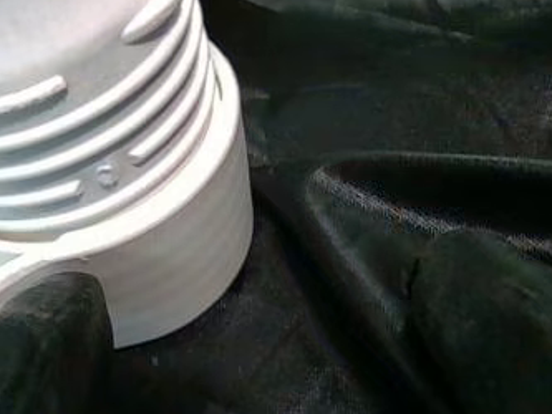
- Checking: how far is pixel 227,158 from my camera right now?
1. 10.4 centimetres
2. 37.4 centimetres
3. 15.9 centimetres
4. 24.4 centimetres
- 1
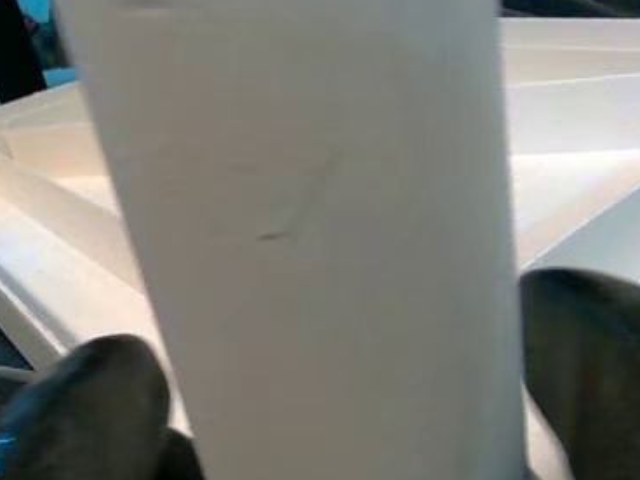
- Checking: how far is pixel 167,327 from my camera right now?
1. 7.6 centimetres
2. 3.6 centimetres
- 1
